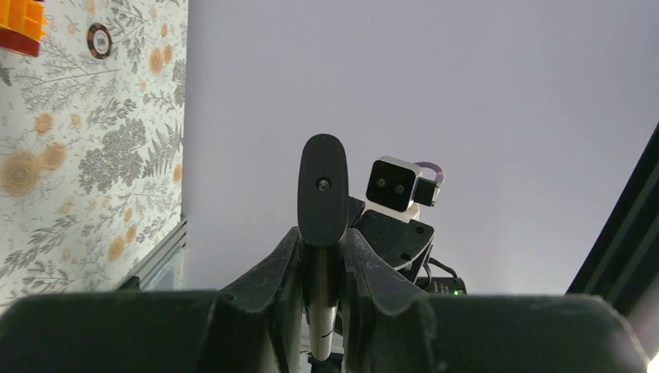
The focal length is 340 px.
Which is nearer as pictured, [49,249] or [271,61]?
[49,249]

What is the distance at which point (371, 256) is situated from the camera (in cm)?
10.3

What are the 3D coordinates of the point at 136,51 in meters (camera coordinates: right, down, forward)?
(-0.281, -0.200, 0.478)

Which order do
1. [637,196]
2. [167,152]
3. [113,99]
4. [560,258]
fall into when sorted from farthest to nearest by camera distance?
1. [637,196]
2. [560,258]
3. [167,152]
4. [113,99]

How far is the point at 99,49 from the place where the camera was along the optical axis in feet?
1.319

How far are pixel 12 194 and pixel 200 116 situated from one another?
0.412 m

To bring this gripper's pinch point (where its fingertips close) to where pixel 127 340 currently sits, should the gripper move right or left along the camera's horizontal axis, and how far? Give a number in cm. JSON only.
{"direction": "left", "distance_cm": 1.7}

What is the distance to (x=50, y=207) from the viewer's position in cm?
37.2

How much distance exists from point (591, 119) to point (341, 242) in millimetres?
796

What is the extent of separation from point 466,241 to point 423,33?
46.8 cm

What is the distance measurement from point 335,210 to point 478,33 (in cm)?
67.5

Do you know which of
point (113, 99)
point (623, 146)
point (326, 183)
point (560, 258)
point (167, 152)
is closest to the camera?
point (326, 183)

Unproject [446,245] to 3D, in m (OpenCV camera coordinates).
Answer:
(0.273, 0.130, 0.788)

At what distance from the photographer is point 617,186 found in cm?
71.7

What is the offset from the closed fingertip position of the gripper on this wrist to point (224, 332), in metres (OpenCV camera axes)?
(-0.010, -0.002, -0.111)

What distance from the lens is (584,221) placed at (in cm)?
75.0

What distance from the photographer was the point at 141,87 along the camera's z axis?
50.9 cm

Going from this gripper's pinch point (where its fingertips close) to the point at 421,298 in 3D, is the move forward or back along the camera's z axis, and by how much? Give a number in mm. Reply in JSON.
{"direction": "back", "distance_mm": 116}

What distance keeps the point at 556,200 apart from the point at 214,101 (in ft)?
2.526

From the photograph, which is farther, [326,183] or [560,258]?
[560,258]

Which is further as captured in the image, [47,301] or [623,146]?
[623,146]

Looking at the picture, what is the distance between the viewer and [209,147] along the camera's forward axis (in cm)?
72.5

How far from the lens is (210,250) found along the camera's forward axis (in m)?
0.819

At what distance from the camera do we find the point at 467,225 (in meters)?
0.768

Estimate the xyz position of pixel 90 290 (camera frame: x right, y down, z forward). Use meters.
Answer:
(-0.345, 0.144, 0.473)

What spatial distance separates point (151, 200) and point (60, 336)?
64.9cm

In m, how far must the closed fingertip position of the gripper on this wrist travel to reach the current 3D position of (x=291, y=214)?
0.637
